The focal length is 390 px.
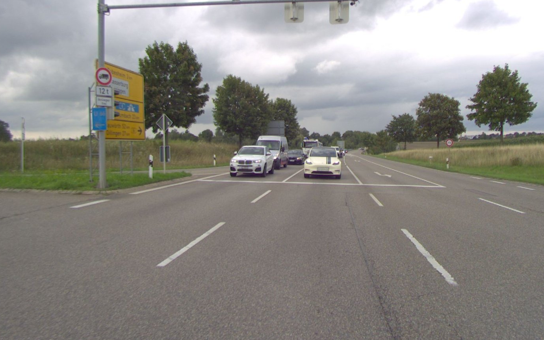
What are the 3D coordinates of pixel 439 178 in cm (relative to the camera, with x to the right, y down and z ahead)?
(886, 43, 2042)

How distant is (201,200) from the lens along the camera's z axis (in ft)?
36.1

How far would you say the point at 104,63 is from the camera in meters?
14.3

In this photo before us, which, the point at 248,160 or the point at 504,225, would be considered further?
the point at 248,160

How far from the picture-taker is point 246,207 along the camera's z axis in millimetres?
9738

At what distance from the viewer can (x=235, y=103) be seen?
53.6 meters

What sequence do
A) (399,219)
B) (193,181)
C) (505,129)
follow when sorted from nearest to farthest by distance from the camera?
(399,219)
(193,181)
(505,129)

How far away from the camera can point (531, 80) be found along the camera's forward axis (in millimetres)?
41735

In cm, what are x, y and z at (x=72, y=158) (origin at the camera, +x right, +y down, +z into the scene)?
(-1429, -84, 2861)

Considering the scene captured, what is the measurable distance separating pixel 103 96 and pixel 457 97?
207 feet

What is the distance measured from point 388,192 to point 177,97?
26.8m

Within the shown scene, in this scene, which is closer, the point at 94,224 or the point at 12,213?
the point at 94,224

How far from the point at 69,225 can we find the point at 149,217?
1457 millimetres

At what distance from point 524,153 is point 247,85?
117ft

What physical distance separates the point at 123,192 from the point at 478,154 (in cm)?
3565

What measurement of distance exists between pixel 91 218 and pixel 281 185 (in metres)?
8.15

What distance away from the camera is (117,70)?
15317 mm

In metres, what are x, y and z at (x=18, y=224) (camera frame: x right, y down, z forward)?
(-4.67, 0.96, 7.44)

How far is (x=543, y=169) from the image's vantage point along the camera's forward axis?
23.8 meters

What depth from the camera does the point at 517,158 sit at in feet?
90.8

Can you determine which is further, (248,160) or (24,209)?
(248,160)

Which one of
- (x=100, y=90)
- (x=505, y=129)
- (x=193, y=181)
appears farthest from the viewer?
(x=505, y=129)

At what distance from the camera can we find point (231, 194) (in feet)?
40.1
